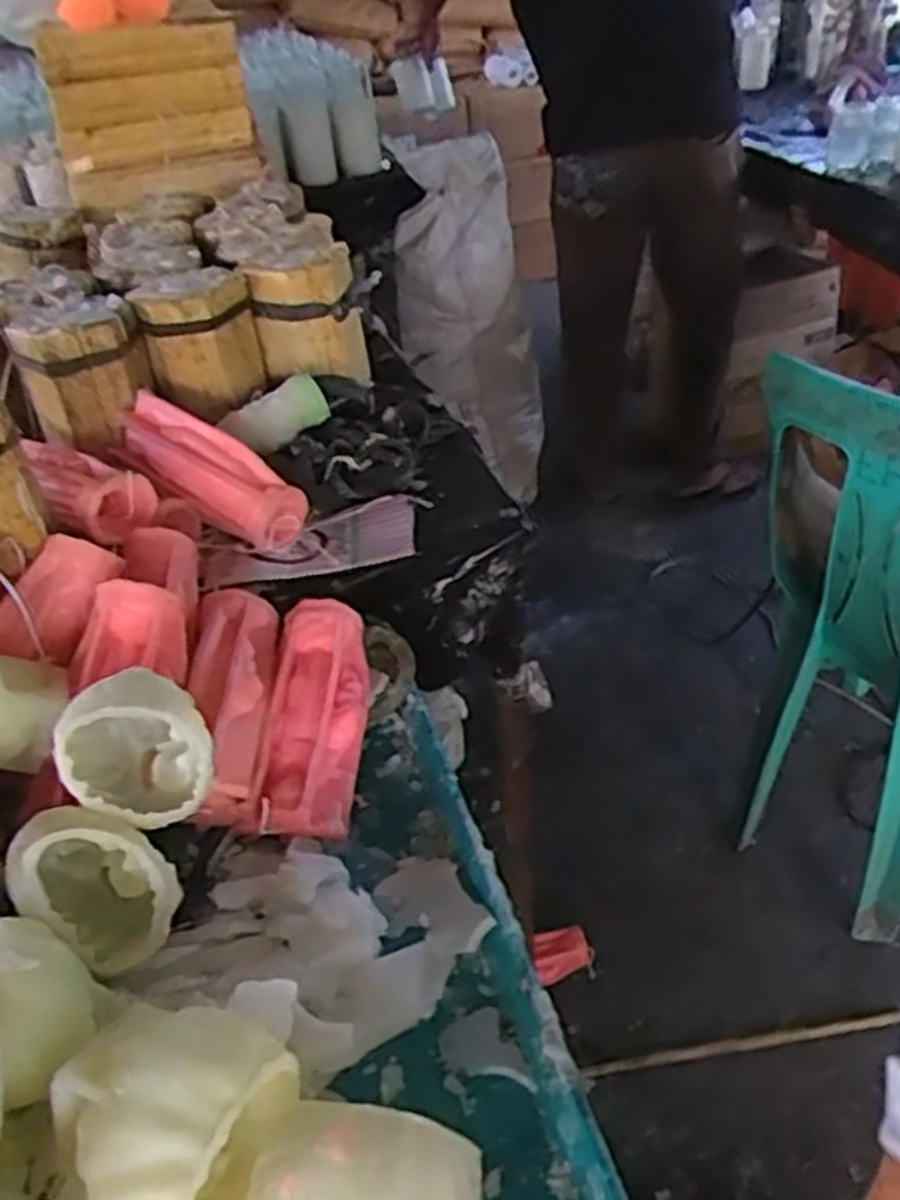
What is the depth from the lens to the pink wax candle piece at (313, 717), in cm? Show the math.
Edge pixels: (335, 600), (298, 836)
Physical span across the view ≈ 14.5 cm
Span in the image = sqrt((335 - 298)^2 + (836 - 600)^2) = 239 px
Focal length ≈ 940 px
Distance = focal length * physical span / span in the image = 940 * 14.5 / 239 = 57.0 cm
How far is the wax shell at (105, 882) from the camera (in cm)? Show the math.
Edge pixels: (22, 827), (165, 941)
Physical span across the view ≈ 9.1 cm
Span in the image = sqrt((165 - 22)^2 + (941 - 827)^2) = 183 px
Distance = focal length * physical span / span in the image = 940 * 9.1 / 183 = 46.7 cm
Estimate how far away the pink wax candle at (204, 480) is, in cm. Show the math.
Edge pixels: (132, 405), (298, 538)
Physical span across the view ≈ 15.6 cm
Span in the image = sqrt((298 - 132)^2 + (538 - 405)^2) = 213 px
Distance = focal length * physical span / span in the image = 940 * 15.6 / 213 = 68.8 cm
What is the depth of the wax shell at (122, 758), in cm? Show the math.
Edge pixels: (143, 667), (143, 830)
Physical span across the view ≈ 8.4 cm
Span in the image = 830 - 667 = 163 px
Distance = focal length * physical span / span in the image = 940 * 8.4 / 163 = 48.4 cm
